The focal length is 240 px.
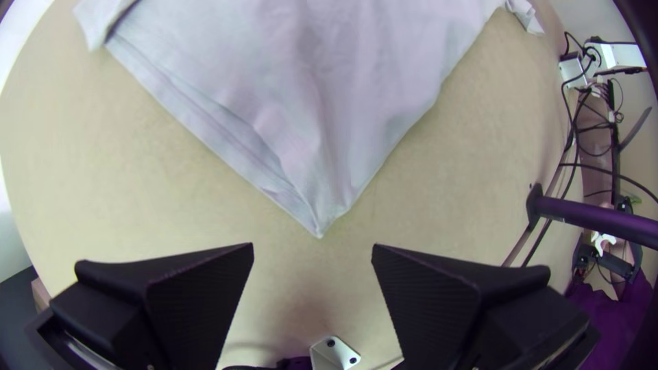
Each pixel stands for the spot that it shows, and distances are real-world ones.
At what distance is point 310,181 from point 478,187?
0.17 m

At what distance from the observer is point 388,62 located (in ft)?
0.55

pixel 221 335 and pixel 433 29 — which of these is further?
pixel 433 29

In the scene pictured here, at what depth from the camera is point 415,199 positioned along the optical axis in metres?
0.18

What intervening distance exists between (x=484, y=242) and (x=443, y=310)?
0.21 meters

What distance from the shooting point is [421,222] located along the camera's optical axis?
0.18 metres

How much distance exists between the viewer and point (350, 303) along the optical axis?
18.4cm

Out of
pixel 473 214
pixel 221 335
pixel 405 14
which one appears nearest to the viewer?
pixel 221 335

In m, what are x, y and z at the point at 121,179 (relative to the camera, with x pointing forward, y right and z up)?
(0.147, -0.158, 0.007)

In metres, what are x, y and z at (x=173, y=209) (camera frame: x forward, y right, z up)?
(0.156, -0.106, -0.016)

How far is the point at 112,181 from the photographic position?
14.6cm

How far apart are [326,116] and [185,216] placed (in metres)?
0.13

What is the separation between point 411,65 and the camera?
0.17m

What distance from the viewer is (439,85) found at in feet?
0.57

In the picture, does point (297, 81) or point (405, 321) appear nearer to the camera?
point (405, 321)

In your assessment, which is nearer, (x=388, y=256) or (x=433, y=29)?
(x=388, y=256)

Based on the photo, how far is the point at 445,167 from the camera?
0.604 feet

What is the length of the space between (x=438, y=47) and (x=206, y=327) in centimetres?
25.8

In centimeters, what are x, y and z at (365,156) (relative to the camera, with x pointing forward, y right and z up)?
(17.2, 3.8, 2.3)

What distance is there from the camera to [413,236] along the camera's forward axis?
186 mm

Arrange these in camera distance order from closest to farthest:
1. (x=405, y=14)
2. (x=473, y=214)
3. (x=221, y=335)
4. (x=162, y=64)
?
(x=221, y=335) < (x=162, y=64) < (x=405, y=14) < (x=473, y=214)

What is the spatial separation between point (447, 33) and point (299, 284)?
0.27 m

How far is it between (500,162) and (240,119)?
0.26 metres
